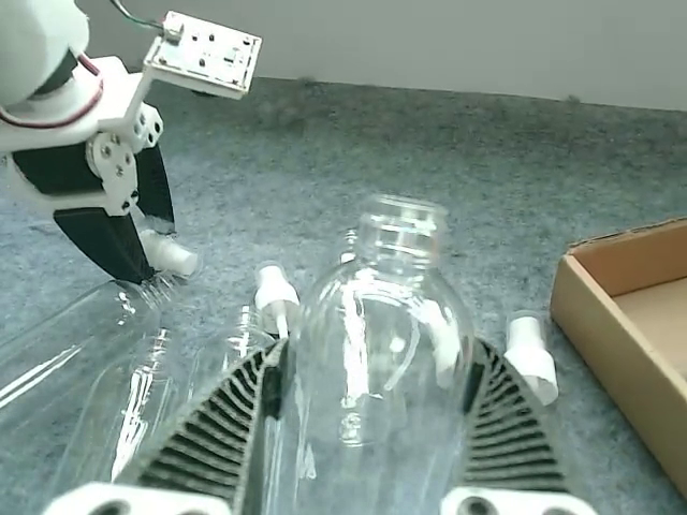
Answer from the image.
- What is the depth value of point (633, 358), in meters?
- Approximately 0.187 meters.
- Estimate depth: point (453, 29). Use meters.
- Roughly 0.400 meters from the viewpoint.
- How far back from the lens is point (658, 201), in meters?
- 0.301 meters from the camera.
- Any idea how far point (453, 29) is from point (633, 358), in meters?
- Around 0.313 meters.
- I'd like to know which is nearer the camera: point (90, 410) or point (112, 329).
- Should be point (90, 410).
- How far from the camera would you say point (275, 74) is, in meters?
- Depth: 0.488 meters.
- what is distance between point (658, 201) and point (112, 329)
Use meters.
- It's about 0.331 meters.
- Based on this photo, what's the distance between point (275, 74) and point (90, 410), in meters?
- Around 0.367 meters, point to point.
